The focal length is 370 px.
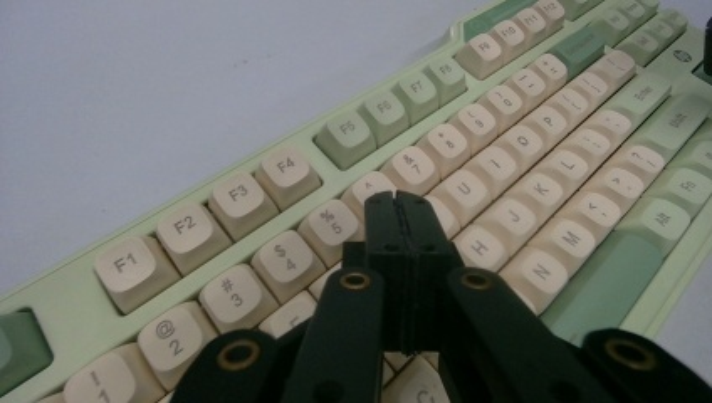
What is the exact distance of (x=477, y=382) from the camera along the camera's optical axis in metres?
0.061

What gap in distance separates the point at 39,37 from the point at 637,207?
1.084ft

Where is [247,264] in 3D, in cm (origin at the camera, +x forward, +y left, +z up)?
(11.9, 3.5, -2.0)

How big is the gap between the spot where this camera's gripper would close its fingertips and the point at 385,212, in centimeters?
2.5

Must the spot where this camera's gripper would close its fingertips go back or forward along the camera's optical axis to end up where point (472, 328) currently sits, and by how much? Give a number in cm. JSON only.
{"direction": "back", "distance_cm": 5.6}

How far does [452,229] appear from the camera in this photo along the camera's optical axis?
5.03 inches

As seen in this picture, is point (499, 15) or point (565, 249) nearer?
point (565, 249)

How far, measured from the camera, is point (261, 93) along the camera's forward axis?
20.3 cm

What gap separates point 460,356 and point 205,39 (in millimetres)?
237

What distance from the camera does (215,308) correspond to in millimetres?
104

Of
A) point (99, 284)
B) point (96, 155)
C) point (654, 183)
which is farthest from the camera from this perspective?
point (96, 155)

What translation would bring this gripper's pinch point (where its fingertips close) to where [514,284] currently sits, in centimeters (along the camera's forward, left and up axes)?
(0.4, -4.2, -1.9)

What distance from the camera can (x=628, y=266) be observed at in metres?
0.125

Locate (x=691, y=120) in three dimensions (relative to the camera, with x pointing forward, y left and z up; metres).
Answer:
(0.163, -0.151, 0.037)

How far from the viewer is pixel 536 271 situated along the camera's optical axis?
0.395ft

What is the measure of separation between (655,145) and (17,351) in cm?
23.2

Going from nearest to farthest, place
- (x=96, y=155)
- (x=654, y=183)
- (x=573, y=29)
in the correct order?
(x=654, y=183) → (x=96, y=155) → (x=573, y=29)

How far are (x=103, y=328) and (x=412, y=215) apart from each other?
0.313ft

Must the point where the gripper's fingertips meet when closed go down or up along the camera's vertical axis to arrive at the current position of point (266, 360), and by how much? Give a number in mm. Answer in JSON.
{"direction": "down", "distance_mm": 17}

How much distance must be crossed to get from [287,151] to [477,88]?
0.316 ft

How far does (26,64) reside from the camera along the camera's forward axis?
8.20 inches

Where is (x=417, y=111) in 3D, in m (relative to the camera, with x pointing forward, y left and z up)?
(0.152, -0.025, 0.038)

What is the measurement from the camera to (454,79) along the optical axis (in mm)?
160

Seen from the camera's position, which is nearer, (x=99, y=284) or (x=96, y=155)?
(x=99, y=284)

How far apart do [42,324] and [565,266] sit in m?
0.162

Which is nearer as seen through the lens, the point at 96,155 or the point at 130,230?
the point at 130,230

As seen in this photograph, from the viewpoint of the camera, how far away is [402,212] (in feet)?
0.297
